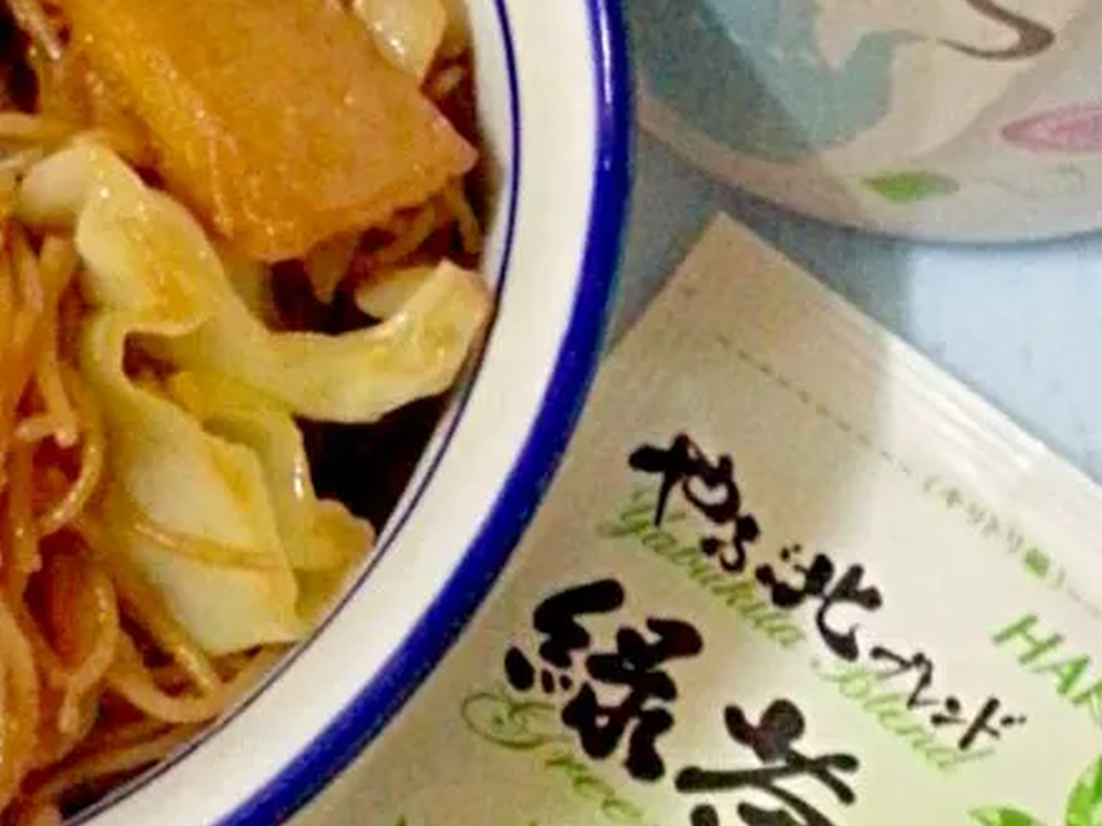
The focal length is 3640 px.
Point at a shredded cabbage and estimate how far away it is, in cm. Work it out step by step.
Pixel: (229, 400)
Edge pixels: (94, 136), (320, 613)
Size in pixels = √((320 - 94)² + (613 - 136)²) = 528 px
Real size ≈ 4.0 cm
Depth = focal length · real size / size in pixels = 3640 · 4.0 / 528 = 27.6 cm
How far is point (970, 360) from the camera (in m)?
0.311
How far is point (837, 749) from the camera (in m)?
0.295
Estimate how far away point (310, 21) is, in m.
0.281
